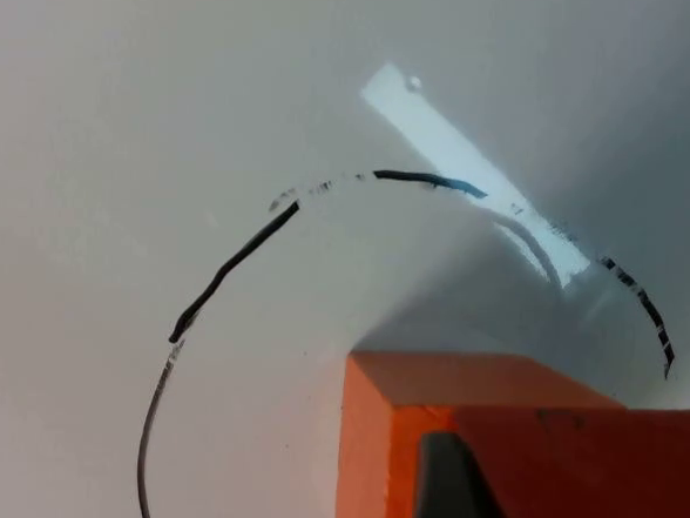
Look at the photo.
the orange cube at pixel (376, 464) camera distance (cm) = 14.4
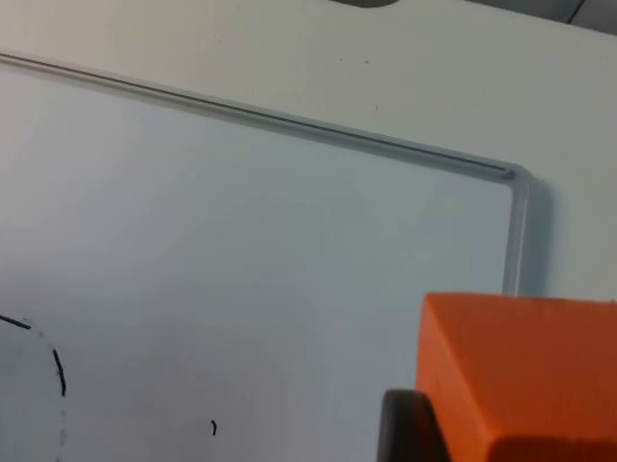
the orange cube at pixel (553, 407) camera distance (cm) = 8.2
